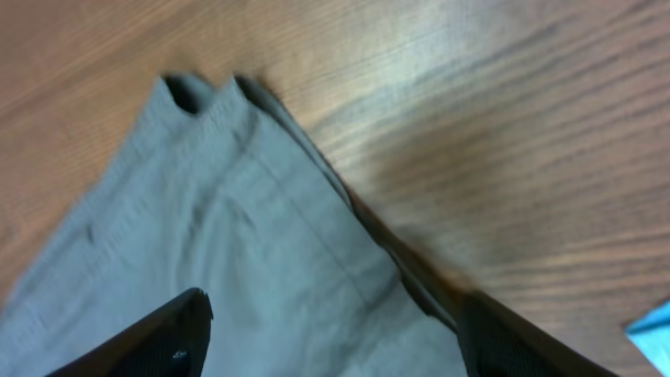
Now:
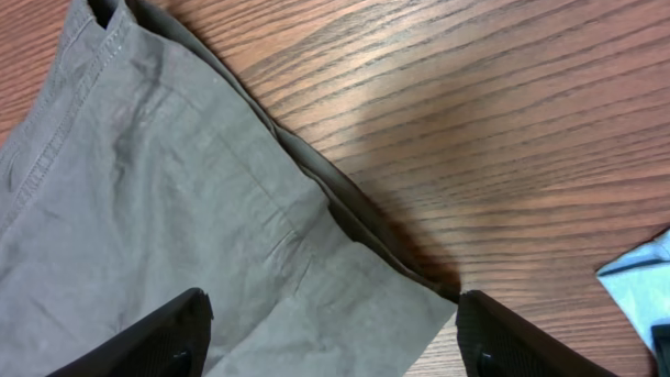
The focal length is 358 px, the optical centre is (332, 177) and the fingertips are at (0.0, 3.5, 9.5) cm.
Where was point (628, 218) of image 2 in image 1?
[649, 274]
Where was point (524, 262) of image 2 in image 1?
[550, 320]
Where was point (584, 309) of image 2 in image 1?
[618, 368]
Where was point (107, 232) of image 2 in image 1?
[169, 290]
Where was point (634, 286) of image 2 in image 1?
[666, 344]
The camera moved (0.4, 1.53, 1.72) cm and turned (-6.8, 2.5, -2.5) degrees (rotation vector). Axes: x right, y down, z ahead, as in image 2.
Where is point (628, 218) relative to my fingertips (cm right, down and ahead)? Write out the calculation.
Match in image 1: (649, 274)
Lens distortion: small, but the point shifts too little to triangulate reliably
Depth by eye ≈ 19.1 cm
Right of the camera ≈ 16.0 cm
Down from the camera ≈ 2.2 cm
Offset = (right, down, depth) - fingertips = (16.0, 2.2, 19.1) - (0.0, 3.5, 9.5) = (16.0, -1.3, 9.6) cm
Would the fingertips close on that exact spot? no
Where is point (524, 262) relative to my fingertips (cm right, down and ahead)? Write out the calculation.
Match in image 1: (550, 320)
Lens distortion: small, but the point shifts too little to triangulate reliably
Depth by eye ≈ 21.1 cm
Right of the camera = (x - centre x) × depth / focal length = (524 - 332) × 21.1 / 358 = 11.3 cm
Down from the camera = (y - centre y) × depth / focal length = (262 - 177) × 21.1 / 358 = 5.0 cm
Offset = (right, down, depth) - fingertips = (11.3, 5.0, 21.1) - (0.0, 3.5, 9.5) = (11.3, 1.5, 11.6) cm
Would the fingertips close on that exact spot? no
